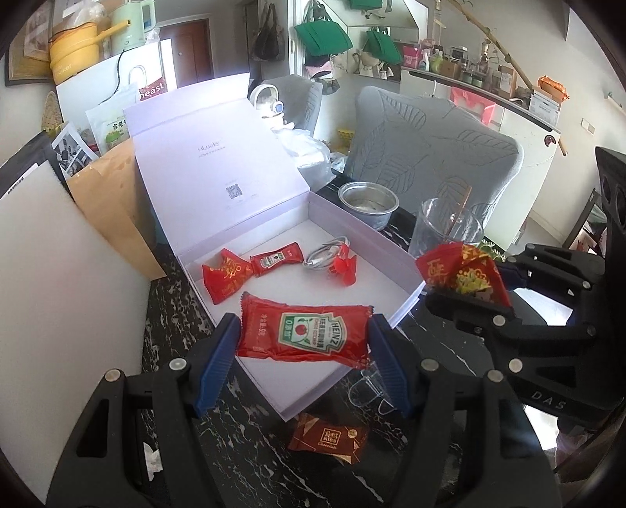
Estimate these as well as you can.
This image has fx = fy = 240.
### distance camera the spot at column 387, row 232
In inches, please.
15.3

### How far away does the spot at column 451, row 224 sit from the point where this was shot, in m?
0.271

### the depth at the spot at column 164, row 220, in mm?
274

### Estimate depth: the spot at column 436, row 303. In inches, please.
4.7

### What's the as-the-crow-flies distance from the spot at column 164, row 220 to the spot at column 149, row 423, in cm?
25.3

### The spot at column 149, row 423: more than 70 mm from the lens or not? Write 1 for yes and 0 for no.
1

